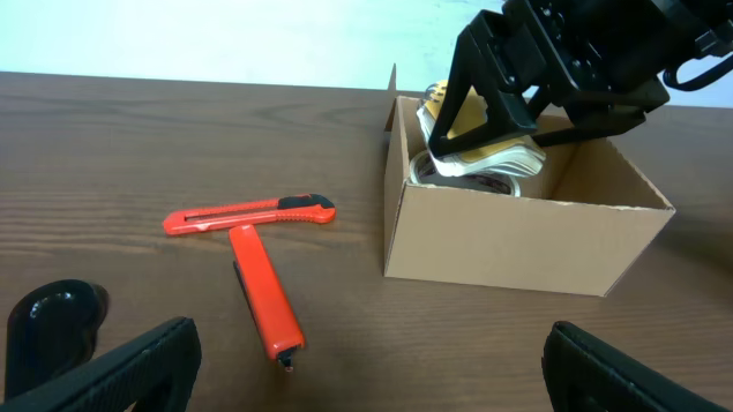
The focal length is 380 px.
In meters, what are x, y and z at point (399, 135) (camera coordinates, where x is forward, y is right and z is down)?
(0.299, 0.027, -0.056)

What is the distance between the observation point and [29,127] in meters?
0.43

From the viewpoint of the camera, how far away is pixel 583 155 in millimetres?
364

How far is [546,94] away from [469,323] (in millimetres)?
176

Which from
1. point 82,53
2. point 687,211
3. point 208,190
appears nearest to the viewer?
point 208,190

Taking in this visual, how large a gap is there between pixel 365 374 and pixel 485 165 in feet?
0.52

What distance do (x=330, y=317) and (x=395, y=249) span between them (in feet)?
0.23

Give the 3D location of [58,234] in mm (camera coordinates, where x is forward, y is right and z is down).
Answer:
(308, -254, 24)

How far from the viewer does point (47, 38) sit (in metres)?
0.52

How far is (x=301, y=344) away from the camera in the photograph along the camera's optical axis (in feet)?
0.74

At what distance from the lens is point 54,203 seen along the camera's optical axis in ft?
1.10

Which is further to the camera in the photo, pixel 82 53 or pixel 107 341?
pixel 82 53

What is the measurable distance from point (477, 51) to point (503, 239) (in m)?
0.14

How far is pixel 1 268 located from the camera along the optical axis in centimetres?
27.7

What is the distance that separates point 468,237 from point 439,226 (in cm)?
2.5

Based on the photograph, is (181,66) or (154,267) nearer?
(154,267)

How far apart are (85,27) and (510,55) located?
58.7cm

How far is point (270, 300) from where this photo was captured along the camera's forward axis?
9.40 inches

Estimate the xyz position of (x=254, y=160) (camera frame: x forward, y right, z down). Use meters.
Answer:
(0.420, -0.125, -0.050)

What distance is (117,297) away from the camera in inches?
10.59

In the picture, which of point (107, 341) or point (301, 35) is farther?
point (301, 35)

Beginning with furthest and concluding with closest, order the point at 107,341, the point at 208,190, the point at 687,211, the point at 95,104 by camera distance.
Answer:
the point at 95,104 > the point at 687,211 > the point at 208,190 > the point at 107,341

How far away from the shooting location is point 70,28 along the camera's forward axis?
51.2 cm
